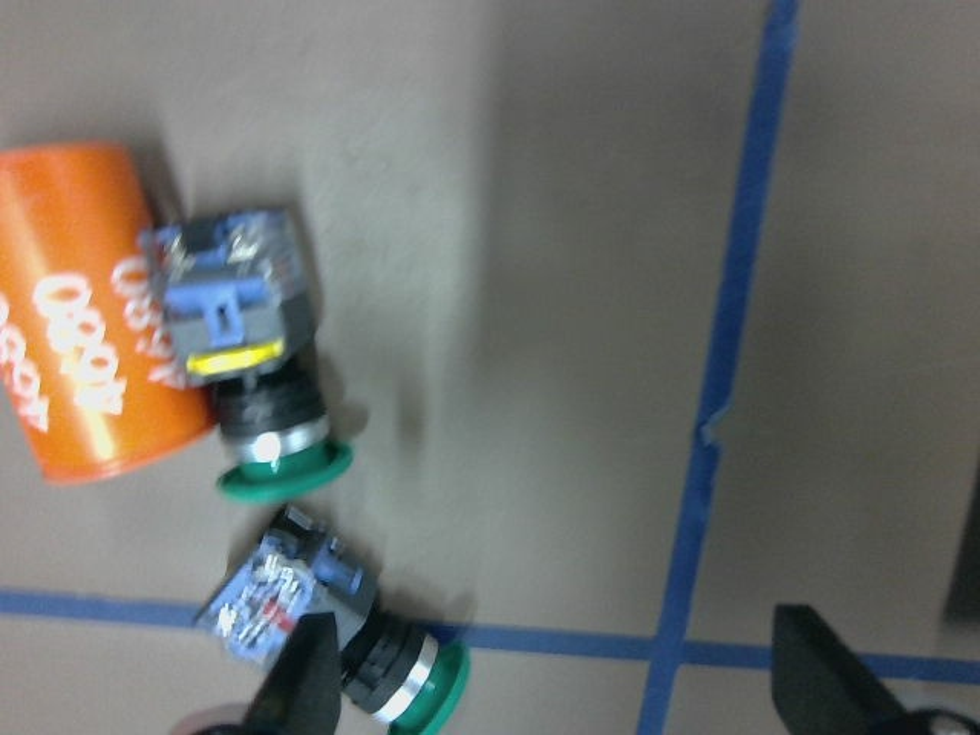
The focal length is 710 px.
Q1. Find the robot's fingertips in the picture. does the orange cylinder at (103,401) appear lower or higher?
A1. higher

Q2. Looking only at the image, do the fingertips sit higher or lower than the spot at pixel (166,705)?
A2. higher

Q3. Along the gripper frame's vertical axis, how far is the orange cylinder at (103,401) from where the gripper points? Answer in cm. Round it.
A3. up: 5 cm

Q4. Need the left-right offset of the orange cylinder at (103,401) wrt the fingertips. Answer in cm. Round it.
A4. left: 11 cm

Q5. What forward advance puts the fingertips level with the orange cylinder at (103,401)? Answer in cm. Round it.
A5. 2 cm

